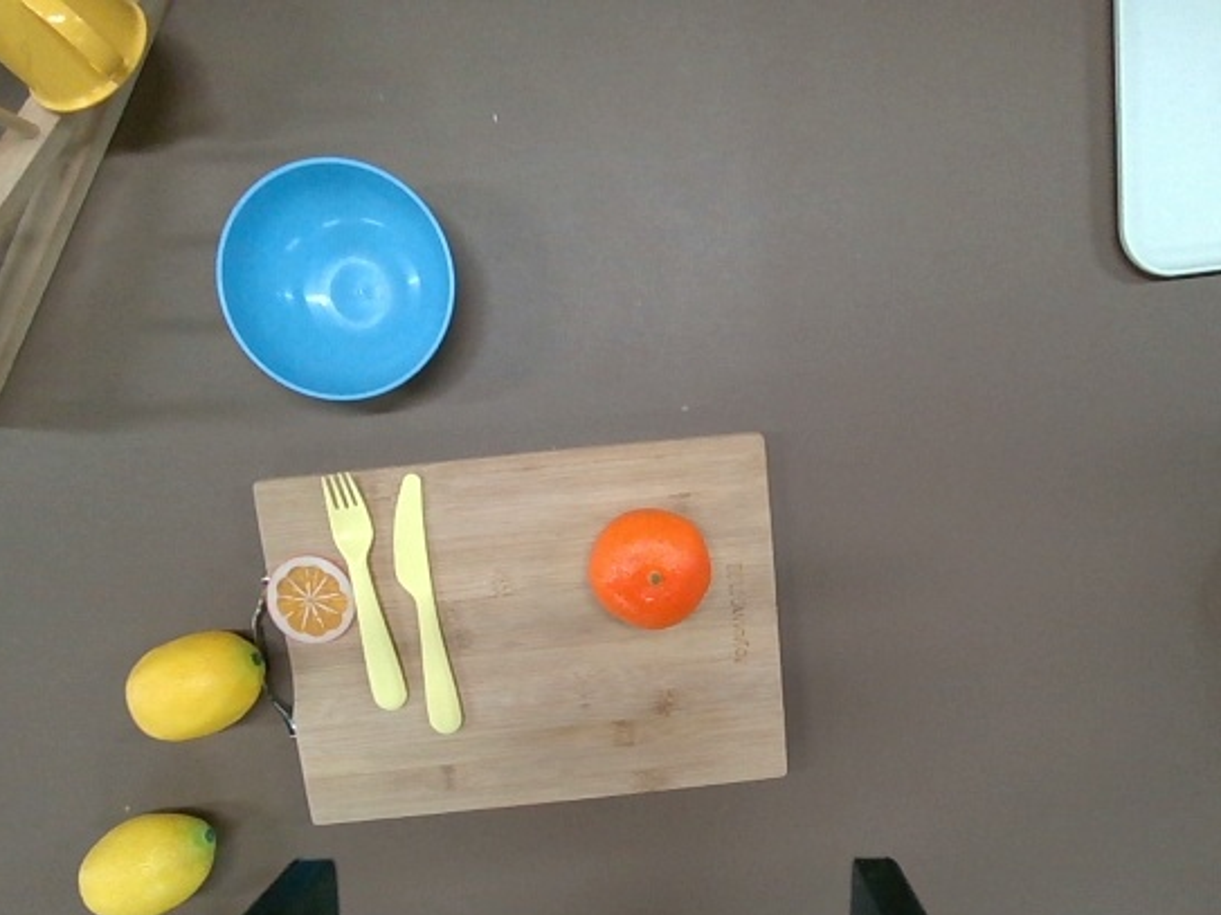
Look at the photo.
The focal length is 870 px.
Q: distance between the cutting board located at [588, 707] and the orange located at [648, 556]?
Somewhere around 13.1 cm.
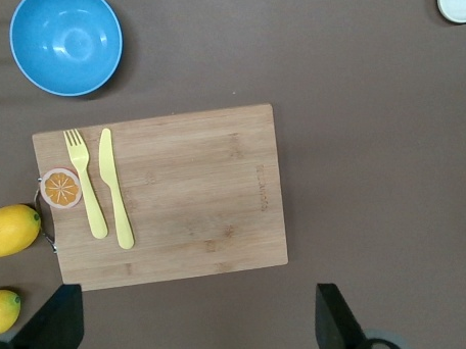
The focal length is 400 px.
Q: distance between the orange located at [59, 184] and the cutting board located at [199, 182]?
Somewhere around 19.3 cm.
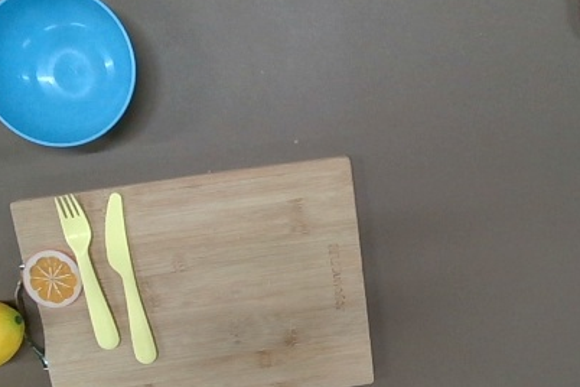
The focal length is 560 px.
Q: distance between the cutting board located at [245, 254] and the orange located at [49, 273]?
Somewhere around 19.2 cm.
